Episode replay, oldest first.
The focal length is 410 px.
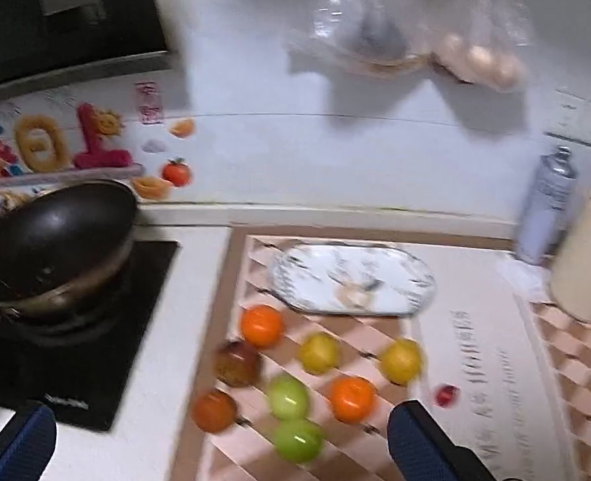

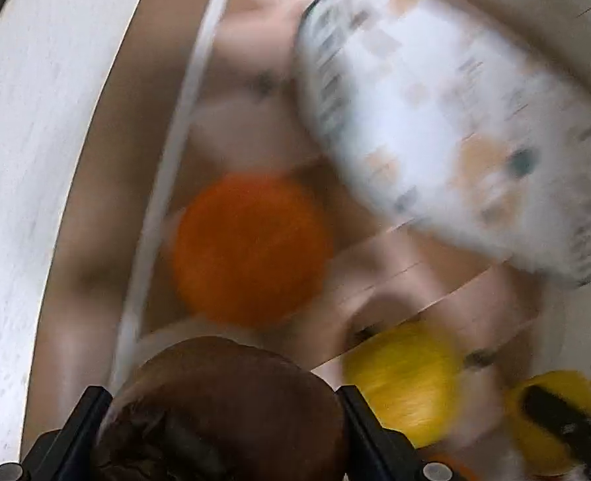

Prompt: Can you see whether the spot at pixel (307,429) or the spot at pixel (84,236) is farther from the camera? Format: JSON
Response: {"answer": "spot at pixel (84,236)"}

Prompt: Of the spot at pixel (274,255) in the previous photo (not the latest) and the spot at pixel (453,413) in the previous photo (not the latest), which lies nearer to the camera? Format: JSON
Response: {"answer": "spot at pixel (453,413) in the previous photo (not the latest)"}

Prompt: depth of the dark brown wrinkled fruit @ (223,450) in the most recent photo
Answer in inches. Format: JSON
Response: {"answer_in": 2.8}

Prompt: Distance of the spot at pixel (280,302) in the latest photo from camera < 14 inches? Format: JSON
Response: {"answer": true}

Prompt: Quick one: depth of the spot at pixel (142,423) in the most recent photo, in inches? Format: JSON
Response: {"answer_in": 2.9}

